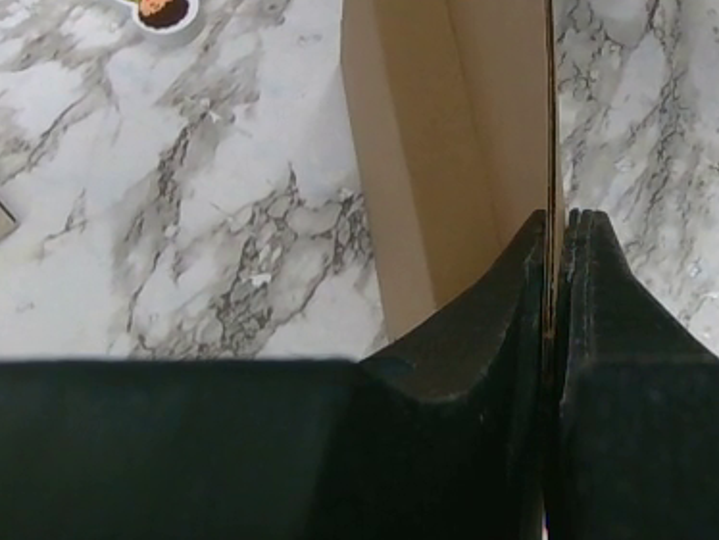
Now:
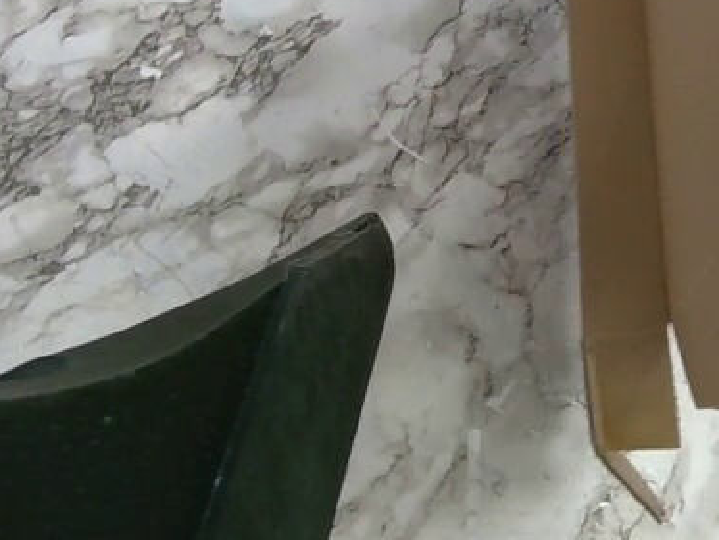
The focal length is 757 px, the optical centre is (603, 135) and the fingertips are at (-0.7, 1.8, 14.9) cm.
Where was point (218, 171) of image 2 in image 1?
[358, 346]
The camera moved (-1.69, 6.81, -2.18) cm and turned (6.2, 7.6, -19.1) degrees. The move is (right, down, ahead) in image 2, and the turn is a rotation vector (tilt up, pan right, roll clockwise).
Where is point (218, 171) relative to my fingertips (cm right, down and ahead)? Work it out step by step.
In image 1: (358, 346)
Lens distortion: small
With the camera's turn undone = (358, 346) rotated by (-6.2, -7.6, 19.1) degrees = (156, 332)
Parallax in y = 332 − 171 = 161 px
Pixels from centre = 332 − 135 = 197 px
Depth = (focal length × move down − pixels from centre × move ahead) ÷ parallax = (757 × 6.81 − 197 × (-2.18)) ÷ 161 = (5155.17 − (-429.46)) ÷ 161 = 5584.63 ÷ 161 = 34.7 cm
Right of the camera ≈ -17.8 cm
Down from the camera ≈ 1.7 cm
Offset = (right, down, depth) − fingertips = (-17.8, 1.7, 34.7) − (-0.7, 1.8, 14.9) = (-17.1, -0.1, 19.8) cm
Is that point where the fingertips would close? no
